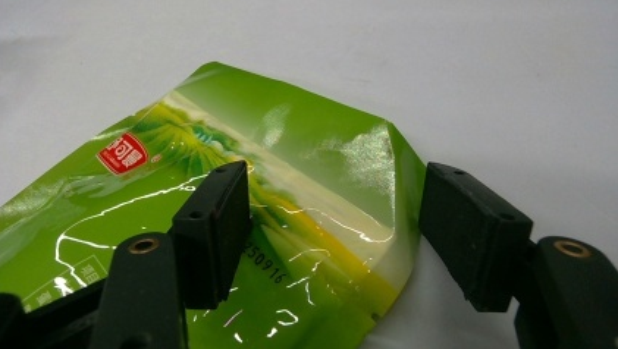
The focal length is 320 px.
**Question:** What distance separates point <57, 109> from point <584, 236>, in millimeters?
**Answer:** 267 millimeters

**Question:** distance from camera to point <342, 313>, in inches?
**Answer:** 3.5 inches

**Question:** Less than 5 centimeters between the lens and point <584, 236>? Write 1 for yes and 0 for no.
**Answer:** 0

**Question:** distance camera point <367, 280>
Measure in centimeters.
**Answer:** 9.1 centimeters

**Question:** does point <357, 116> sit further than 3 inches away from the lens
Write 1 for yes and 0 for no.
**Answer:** 1

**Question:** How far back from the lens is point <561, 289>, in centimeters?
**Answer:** 5.5 centimeters

